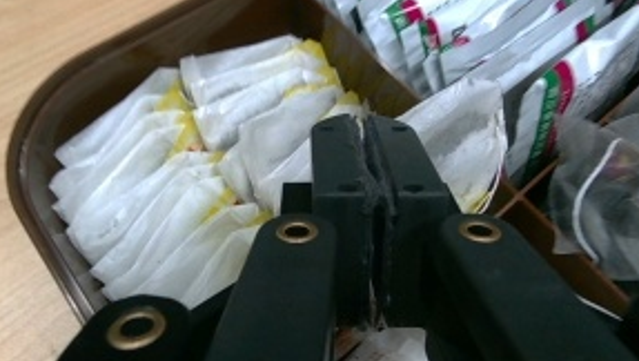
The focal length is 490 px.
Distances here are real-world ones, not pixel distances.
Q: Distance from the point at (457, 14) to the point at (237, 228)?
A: roughly 12 cm
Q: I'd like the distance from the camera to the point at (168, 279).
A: roughly 16 cm
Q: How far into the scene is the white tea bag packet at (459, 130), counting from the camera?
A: roughly 14 cm
